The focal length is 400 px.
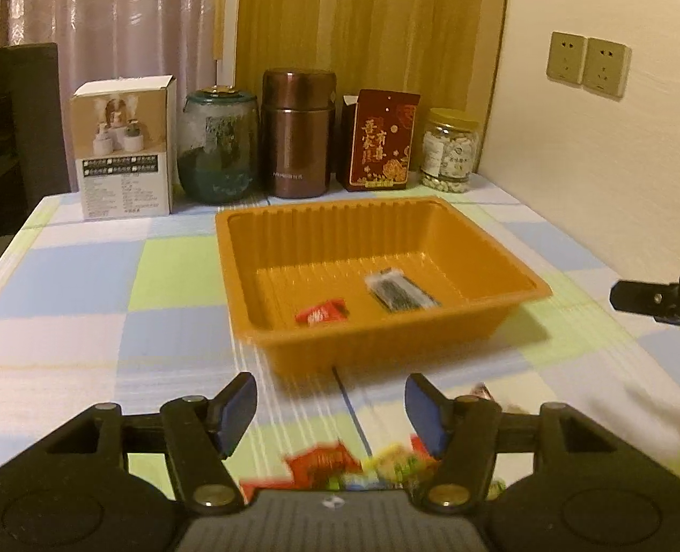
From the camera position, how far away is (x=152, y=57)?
1.115 metres

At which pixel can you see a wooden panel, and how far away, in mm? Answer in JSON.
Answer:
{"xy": [370, 14], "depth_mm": 567}

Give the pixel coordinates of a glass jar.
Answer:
(219, 150)

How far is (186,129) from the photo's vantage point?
492mm

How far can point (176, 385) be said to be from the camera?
0.921 ft

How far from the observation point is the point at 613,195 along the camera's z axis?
0.499 metres

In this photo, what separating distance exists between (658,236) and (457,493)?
0.572 metres

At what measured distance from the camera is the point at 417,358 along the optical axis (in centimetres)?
33.3

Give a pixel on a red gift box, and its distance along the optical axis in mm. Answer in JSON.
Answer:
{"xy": [378, 139], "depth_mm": 599}

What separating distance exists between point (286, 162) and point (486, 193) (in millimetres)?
379

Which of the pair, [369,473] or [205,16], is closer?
[369,473]

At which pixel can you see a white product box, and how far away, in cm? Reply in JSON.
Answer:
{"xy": [123, 148], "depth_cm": 44.7}

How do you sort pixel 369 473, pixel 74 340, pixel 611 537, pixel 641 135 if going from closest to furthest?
pixel 611 537 < pixel 369 473 < pixel 74 340 < pixel 641 135

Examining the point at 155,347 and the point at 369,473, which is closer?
the point at 369,473

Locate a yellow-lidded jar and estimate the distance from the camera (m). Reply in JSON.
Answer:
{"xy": [450, 150], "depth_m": 0.646}

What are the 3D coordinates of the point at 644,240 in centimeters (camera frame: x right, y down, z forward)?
(43.9, -5.3, 45.5)

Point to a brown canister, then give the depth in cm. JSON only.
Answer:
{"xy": [297, 132], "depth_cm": 55.1}

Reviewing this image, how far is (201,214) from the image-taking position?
1.739 feet

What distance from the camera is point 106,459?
0.066 meters

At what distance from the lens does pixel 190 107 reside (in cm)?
48.5

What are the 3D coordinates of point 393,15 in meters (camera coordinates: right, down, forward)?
(0.093, -0.445, 0.577)

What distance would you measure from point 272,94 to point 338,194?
18.9cm

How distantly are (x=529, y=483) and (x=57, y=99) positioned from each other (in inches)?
40.92
